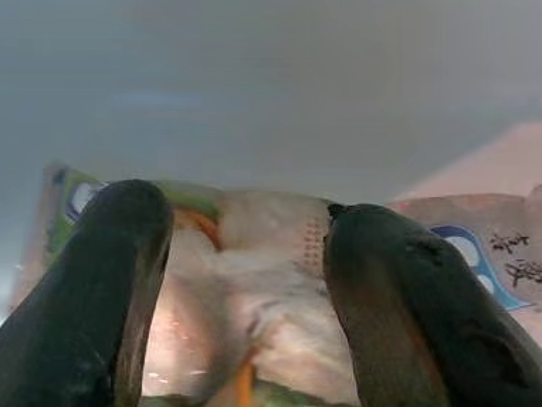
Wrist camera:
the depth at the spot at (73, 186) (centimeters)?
18.4
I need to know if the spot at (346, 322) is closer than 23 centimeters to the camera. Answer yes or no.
yes
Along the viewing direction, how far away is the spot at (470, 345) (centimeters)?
6.6
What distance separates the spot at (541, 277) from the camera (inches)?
7.4
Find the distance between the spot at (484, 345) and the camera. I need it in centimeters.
6.6
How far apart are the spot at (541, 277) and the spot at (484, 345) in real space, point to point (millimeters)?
136
